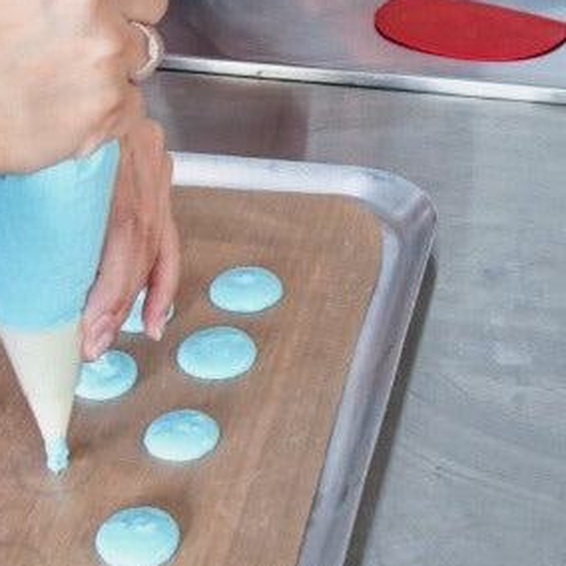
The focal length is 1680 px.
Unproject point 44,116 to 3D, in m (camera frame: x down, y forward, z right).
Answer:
(-0.07, 0.67, -0.09)

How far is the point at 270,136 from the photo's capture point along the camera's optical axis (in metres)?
1.11

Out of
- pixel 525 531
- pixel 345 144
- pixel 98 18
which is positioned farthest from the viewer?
pixel 345 144

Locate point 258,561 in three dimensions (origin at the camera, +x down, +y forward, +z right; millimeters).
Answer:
(123, 762, -11)

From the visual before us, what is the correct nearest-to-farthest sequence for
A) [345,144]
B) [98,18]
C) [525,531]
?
[98,18] → [525,531] → [345,144]

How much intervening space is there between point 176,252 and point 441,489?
195 millimetres

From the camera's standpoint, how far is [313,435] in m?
0.83

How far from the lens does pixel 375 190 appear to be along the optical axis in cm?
101

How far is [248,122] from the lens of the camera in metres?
1.13

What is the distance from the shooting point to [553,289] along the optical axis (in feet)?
3.11

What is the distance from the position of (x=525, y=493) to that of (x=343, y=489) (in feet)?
0.29

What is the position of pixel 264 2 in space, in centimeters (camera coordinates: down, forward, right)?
(-22, 130, -2)

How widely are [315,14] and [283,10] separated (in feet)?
0.09

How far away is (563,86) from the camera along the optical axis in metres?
1.14

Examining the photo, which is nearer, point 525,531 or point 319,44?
point 525,531

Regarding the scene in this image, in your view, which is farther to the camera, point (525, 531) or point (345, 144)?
point (345, 144)

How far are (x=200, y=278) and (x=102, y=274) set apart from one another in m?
0.10

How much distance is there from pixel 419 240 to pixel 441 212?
0.05 meters

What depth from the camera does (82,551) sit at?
77cm

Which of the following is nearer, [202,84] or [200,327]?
[200,327]

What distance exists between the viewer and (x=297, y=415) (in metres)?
0.84

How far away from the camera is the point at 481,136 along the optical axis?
3.62 ft

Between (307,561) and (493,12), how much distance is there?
1.99 feet
